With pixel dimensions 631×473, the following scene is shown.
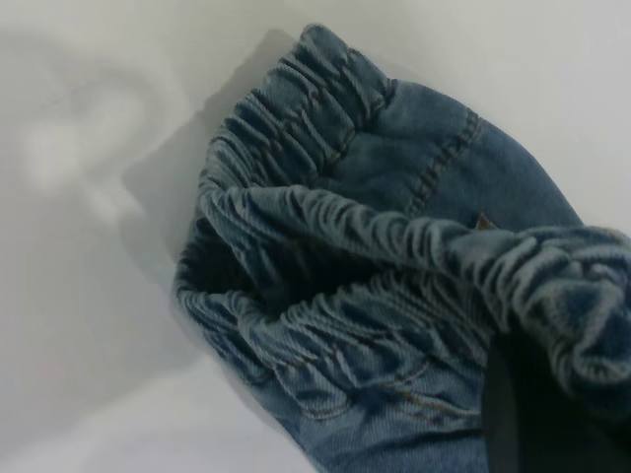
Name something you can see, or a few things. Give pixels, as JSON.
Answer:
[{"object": "ruched waistband", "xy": [394, 246]}]

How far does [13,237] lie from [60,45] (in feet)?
0.210

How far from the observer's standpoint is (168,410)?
22.4cm

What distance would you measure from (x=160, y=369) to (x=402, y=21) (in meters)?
0.177

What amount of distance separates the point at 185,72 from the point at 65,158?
2.06 inches

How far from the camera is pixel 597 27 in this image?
33.6 centimetres

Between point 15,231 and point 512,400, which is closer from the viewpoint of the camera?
point 512,400

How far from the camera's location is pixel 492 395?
117mm

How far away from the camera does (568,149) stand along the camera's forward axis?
1.077 feet

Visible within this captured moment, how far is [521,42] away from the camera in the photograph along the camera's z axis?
12.00 inches

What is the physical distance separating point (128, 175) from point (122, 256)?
1.12 inches

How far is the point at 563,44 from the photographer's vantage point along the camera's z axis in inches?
12.66

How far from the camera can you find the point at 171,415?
225 mm

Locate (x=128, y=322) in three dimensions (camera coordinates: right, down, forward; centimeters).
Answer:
(-6.8, 2.8, 21.4)

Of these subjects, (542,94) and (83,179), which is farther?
(542,94)

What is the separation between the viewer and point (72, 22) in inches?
7.83

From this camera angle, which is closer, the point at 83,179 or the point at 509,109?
the point at 83,179

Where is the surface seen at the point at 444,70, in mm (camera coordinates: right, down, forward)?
(56, -80, 280)
